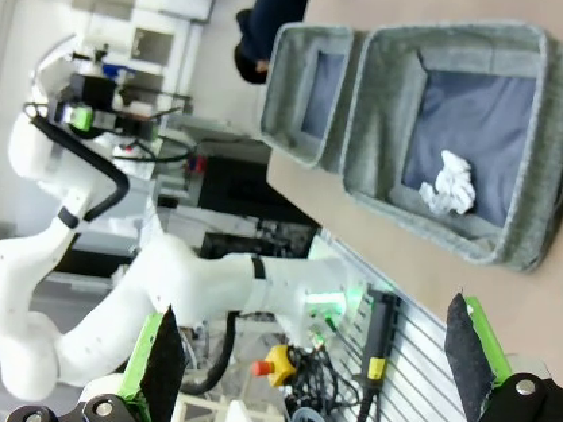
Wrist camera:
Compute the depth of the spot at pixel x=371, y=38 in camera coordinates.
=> 58.7cm
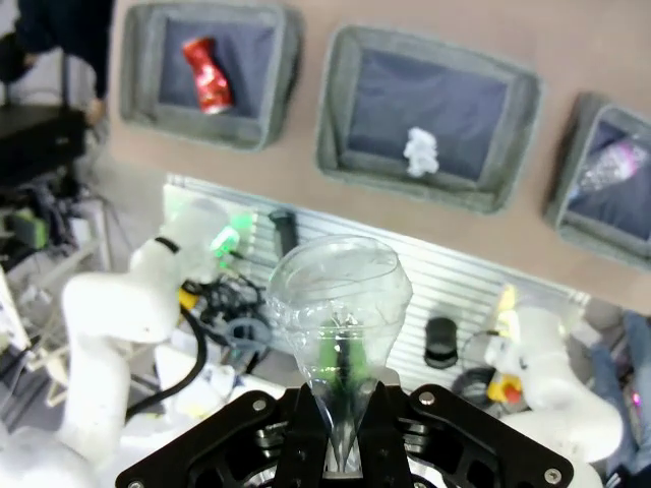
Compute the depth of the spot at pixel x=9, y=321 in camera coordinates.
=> 142.5cm
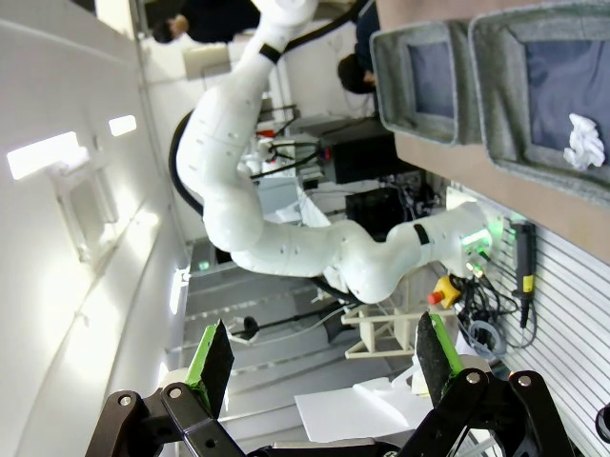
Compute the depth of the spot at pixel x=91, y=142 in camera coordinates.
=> 301.8cm
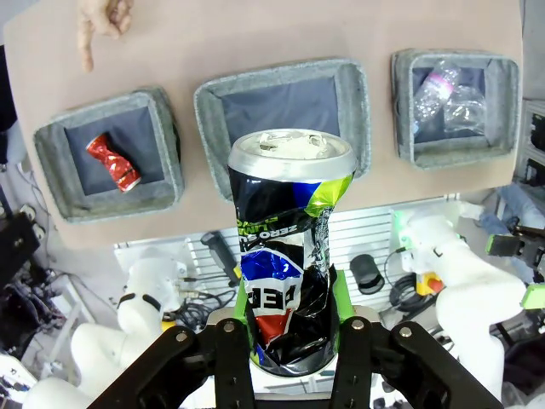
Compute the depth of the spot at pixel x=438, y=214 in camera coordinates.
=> 82.9cm
